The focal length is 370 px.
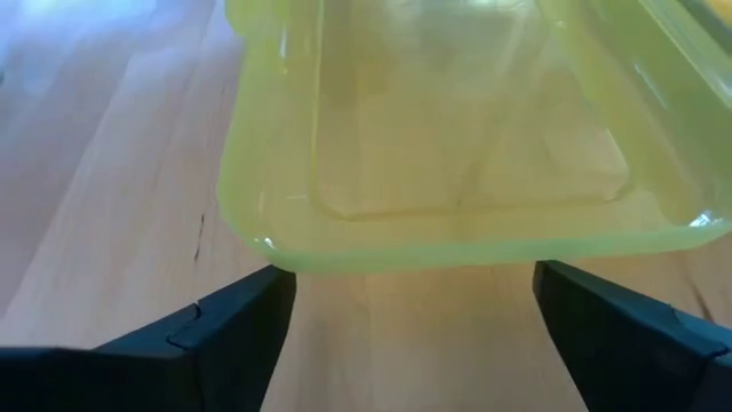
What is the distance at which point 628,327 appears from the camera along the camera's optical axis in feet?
0.229

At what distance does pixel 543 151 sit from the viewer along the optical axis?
0.488 ft

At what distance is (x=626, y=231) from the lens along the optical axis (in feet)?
0.409

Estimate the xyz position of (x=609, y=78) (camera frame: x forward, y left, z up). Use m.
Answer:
(0.166, -0.109, 0.060)

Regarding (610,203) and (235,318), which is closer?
(235,318)

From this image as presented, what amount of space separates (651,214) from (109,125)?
25.2cm

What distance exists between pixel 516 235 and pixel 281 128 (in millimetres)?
113

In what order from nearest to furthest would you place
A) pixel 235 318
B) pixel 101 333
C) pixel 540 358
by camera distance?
1. pixel 235 318
2. pixel 540 358
3. pixel 101 333

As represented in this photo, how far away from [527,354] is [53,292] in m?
0.174

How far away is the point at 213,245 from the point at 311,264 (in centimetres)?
4.5

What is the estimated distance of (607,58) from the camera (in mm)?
173

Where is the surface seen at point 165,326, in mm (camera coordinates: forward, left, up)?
(65, 36, -21)

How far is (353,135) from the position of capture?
0.167 meters

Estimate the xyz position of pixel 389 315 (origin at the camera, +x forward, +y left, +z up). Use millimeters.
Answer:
(120, -7, -34)

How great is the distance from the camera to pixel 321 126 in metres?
0.172

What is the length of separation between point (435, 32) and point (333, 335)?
167 mm

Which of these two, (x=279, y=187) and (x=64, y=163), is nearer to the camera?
(x=279, y=187)

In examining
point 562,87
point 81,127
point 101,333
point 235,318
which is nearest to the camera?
point 235,318

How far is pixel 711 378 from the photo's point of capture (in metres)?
0.055

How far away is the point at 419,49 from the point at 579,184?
10.7cm

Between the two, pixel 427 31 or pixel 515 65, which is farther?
pixel 427 31

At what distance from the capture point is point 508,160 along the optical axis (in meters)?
0.149

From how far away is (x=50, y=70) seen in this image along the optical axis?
0.776ft
